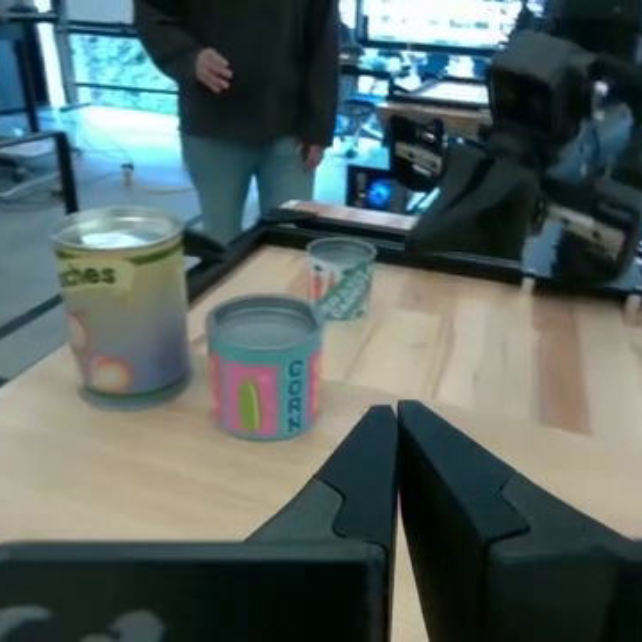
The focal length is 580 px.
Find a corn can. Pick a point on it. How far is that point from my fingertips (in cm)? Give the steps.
Where the fingertips would meet: at (392, 429), depth ≈ 11.0 cm
Corn can: at (264, 364), depth ≈ 29.2 cm
Forward = object depth - fingertip depth = 29.2 - 11.0 = 18.2 cm
Right of the fingertips ≈ -4.8 cm
Down from the fingertips ≈ -0.1 cm
Distance = √(forward² + right² + down²) = √(18.2² + (-4.8)² + (-0.1)²) = 18.8 cm
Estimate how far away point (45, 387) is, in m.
0.342
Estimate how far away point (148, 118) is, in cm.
428.0
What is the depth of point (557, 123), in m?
0.339
